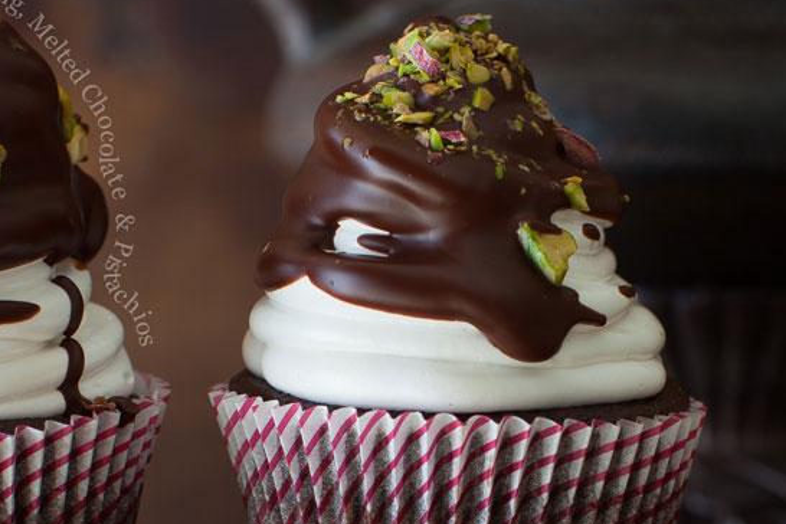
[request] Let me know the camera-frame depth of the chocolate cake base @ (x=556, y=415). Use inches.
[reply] The camera sees the chocolate cake base @ (x=556, y=415) at a depth of 14.6 inches.
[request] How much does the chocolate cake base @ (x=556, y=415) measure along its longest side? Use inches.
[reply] Measured along its longest side, the chocolate cake base @ (x=556, y=415) is about 2.7 inches.
